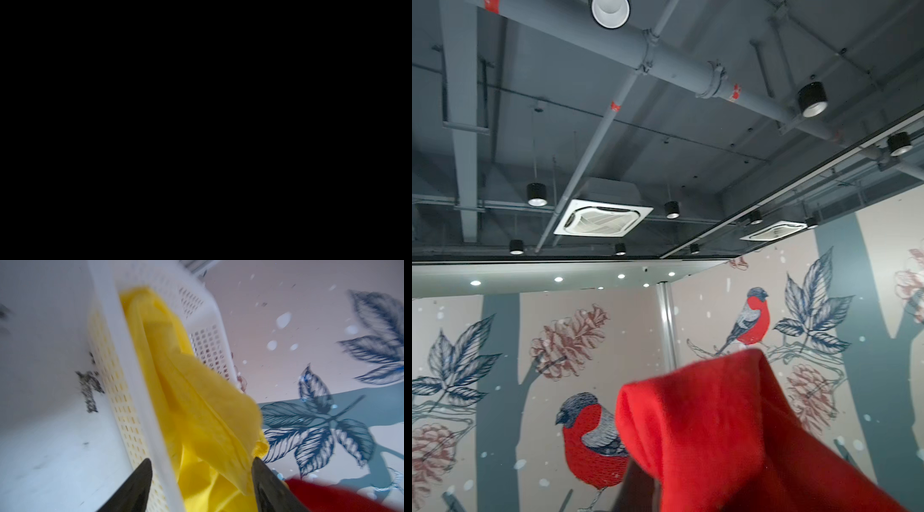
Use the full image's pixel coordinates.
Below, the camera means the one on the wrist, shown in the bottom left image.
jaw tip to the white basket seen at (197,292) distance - 245 mm.
